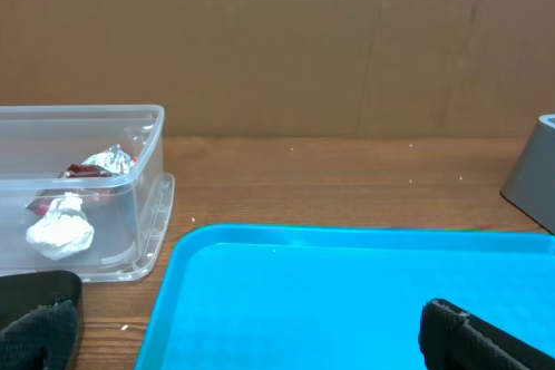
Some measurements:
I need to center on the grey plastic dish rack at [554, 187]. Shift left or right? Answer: right
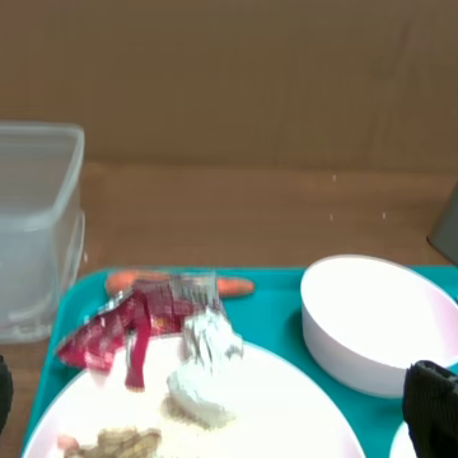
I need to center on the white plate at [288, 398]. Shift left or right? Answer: right
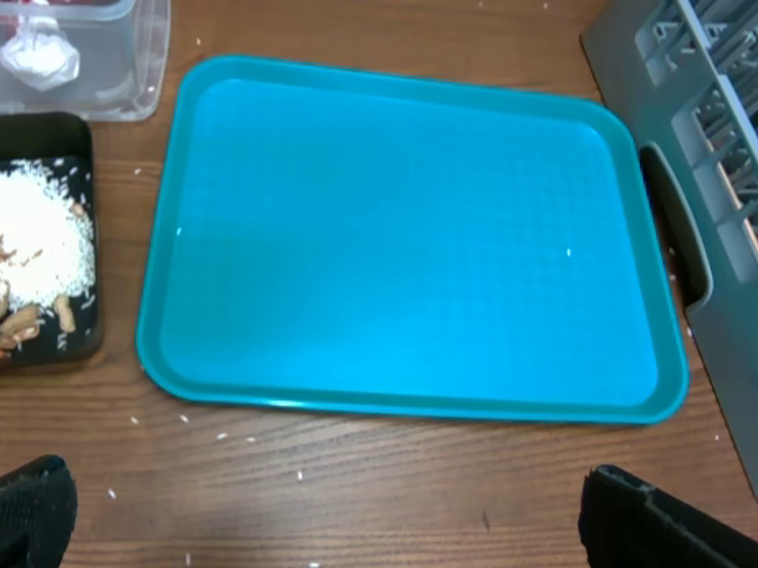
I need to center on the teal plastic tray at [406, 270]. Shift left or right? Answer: right
